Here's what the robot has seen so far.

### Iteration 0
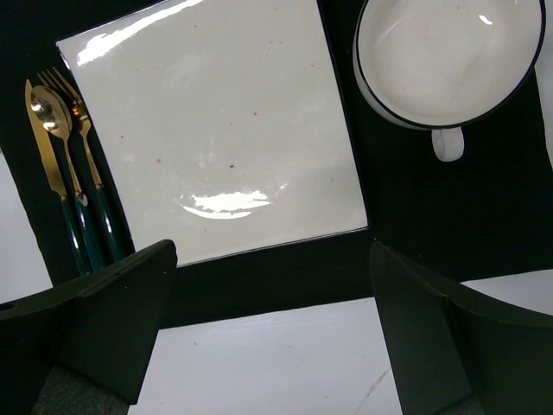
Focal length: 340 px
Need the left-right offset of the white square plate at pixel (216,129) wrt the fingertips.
5.2 centimetres to the left.

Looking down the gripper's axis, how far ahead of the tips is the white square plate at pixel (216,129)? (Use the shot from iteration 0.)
15.0 centimetres.


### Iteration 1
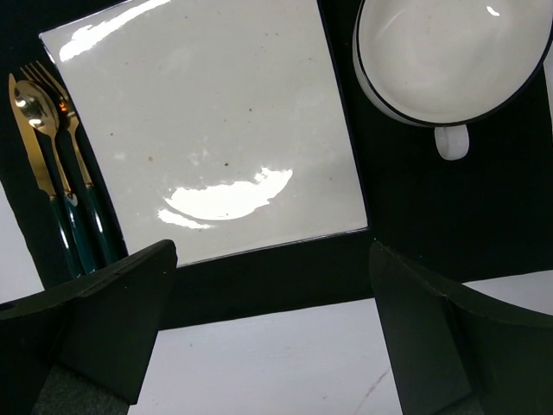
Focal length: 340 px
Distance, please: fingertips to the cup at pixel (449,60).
18.9 centimetres.


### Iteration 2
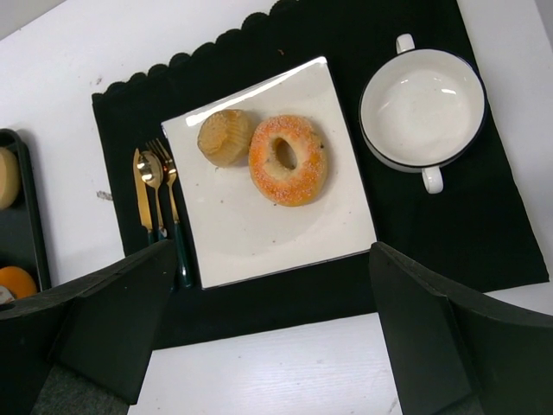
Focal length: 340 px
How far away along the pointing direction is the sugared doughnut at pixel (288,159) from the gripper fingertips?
19.0 centimetres.

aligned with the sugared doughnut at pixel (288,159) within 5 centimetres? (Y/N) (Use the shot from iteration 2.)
N.

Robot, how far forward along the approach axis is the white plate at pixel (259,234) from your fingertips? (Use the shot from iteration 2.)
14.4 centimetres.

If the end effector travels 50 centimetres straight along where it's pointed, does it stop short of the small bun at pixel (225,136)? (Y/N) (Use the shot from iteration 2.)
N.

